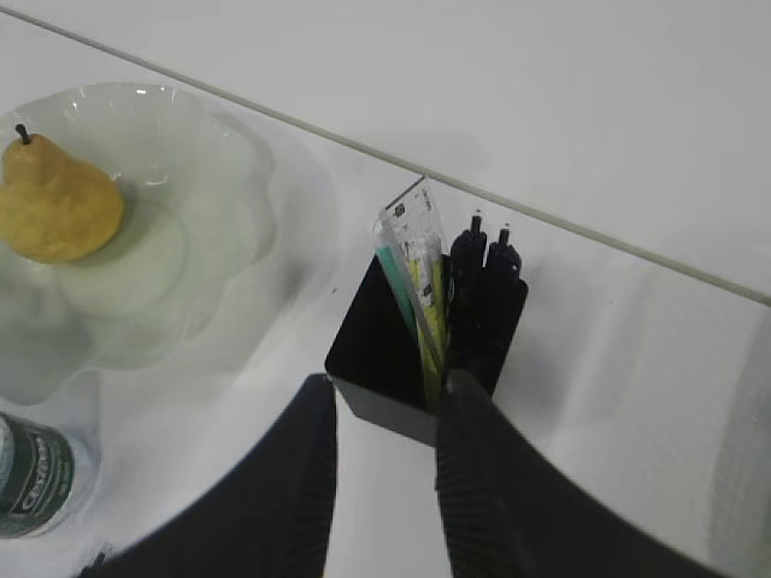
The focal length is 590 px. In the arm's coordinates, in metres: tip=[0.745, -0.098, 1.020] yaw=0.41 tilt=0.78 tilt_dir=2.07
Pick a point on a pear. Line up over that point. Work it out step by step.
Pear: at (60, 205)
Spot straight below the gripper: (410, 450)
Error right in the picture ≈ -0.214 m
Error up in the picture ≈ 0.150 m
Picture right, in the arm's axes = (cos(yaw), sin(yaw)) = (cos(0.41), sin(0.41)) = (0.917, 0.399)
Picture up, in the arm's axes = (-sin(yaw), cos(yaw)) = (-0.399, 0.917)
Move = error right * picture right + error up * picture up = -0.214 * (0.917, 0.399) + 0.150 * (-0.399, 0.917) = (-0.256, 0.052) m
Target = tip + move = (0.745, -0.098) + (-0.256, 0.052) = (0.489, -0.046) m
Distance to move = sqrt((-0.256)^2 + 0.052^2) = 0.261 m
Lined up already (within 0.02 m)? 0.261 >= 0.02, so no
